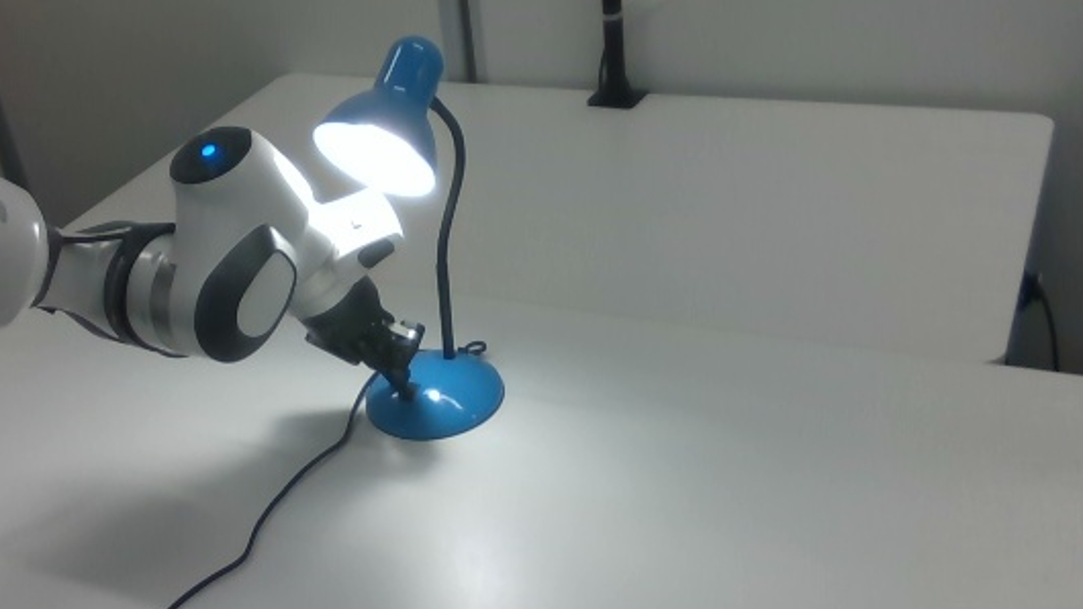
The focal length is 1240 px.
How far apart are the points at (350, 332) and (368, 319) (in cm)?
2.0
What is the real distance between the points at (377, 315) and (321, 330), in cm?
5.3
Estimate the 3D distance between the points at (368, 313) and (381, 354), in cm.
7.0
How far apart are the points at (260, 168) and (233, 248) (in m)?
0.07
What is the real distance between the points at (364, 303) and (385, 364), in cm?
10.2
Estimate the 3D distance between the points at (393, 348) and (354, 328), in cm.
9.6
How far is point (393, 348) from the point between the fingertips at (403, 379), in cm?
5.3
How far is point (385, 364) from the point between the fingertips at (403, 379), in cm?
5.4
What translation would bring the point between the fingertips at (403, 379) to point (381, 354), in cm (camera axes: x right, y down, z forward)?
-1.9, -2.4, -6.8
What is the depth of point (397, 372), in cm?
121.1
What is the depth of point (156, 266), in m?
0.96
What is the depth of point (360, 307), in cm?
110.0
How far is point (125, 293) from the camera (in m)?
0.97
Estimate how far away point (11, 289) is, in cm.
77.3
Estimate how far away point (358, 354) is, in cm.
117.6
